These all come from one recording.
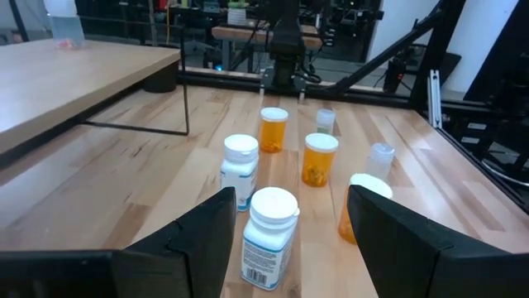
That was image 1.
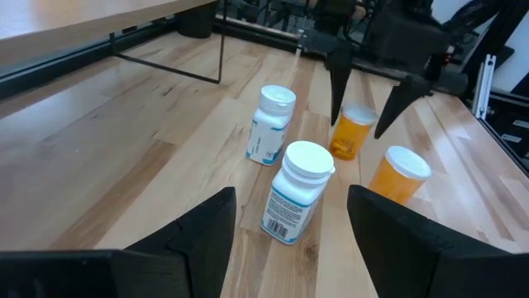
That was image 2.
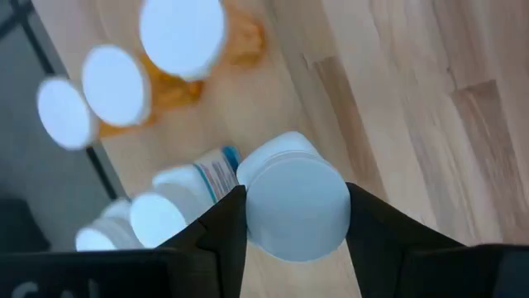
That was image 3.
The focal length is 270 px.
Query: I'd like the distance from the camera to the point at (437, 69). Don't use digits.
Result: Twenty-eight centimetres
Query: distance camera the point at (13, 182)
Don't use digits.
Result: One hundred eighty-three centimetres
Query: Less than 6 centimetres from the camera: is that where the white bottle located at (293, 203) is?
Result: No
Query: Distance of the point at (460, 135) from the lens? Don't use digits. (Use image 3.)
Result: Twenty-nine centimetres
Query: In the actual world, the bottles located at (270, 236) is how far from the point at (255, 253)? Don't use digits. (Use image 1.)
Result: Two centimetres
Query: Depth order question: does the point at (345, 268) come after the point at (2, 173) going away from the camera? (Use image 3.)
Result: No
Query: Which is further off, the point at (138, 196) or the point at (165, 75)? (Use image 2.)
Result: The point at (165, 75)
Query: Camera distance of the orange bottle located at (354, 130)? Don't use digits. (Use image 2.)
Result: Thirty-five centimetres
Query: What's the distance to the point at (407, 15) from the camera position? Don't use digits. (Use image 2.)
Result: Twenty-six centimetres
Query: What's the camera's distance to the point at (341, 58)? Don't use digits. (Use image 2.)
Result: Thirty centimetres
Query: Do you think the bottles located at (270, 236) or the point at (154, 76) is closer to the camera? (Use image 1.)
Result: The bottles located at (270, 236)
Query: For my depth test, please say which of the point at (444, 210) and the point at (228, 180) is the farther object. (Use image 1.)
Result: The point at (444, 210)
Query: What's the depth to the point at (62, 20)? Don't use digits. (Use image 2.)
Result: Sixteen centimetres
